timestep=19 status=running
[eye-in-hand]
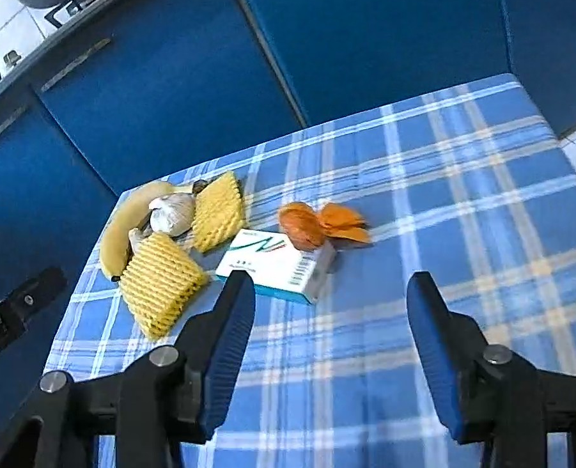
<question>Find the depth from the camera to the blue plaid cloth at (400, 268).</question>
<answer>27.6 centimetres</answer>
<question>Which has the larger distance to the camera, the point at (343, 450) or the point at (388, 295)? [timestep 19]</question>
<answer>the point at (388, 295)</answer>
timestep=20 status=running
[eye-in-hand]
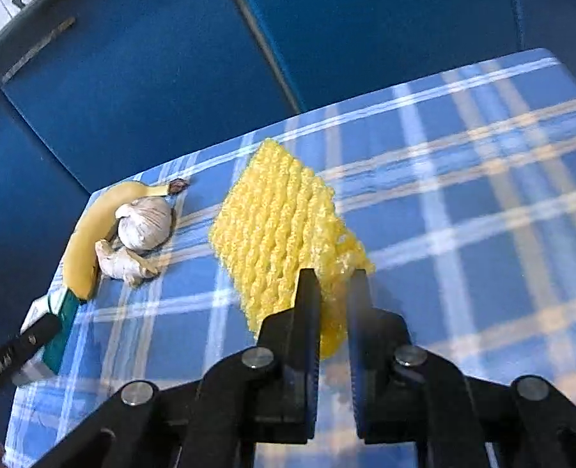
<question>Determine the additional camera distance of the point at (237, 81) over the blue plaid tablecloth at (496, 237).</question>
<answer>34.7 centimetres</answer>
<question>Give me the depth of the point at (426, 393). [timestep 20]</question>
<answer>6.9 centimetres</answer>
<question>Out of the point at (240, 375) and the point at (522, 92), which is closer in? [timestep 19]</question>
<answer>the point at (240, 375)</answer>
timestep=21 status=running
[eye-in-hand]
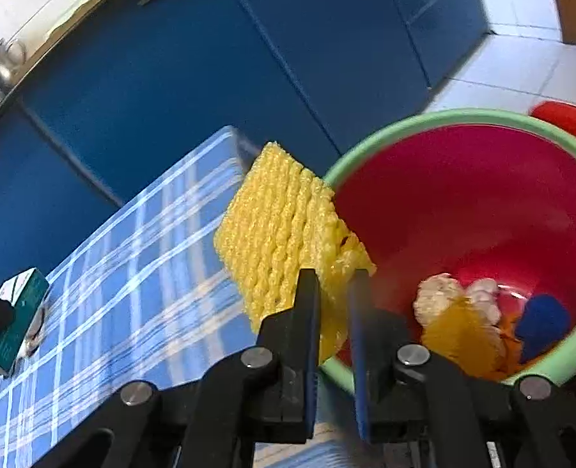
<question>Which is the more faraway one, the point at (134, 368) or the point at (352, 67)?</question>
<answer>the point at (352, 67)</answer>
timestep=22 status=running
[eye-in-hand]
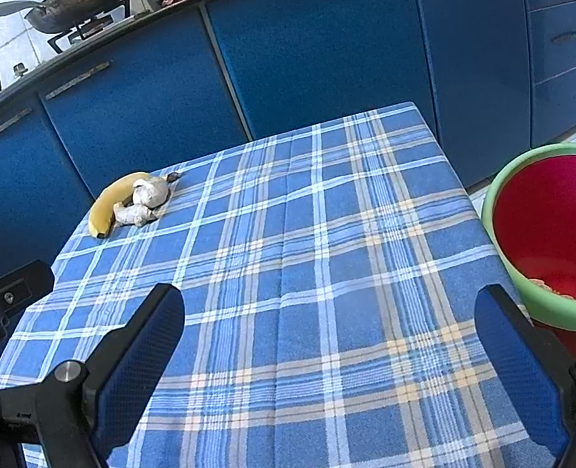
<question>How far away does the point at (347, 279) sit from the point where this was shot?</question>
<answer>32.3 centimetres</answer>
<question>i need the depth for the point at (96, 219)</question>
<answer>51.6 centimetres</answer>
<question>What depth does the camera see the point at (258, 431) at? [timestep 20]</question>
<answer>7.2 centimetres</answer>
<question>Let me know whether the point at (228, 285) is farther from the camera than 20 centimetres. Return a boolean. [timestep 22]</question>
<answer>true</answer>
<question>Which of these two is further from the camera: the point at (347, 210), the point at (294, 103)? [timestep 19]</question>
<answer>the point at (294, 103)</answer>
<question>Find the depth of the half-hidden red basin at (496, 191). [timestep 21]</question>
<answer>33.0 centimetres</answer>
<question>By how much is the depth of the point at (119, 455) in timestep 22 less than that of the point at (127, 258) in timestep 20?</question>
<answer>5.9 centimetres</answer>
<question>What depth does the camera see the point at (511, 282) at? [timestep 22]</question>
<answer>26.0 centimetres</answer>
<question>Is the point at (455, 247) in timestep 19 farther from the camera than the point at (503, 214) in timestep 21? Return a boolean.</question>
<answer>false</answer>
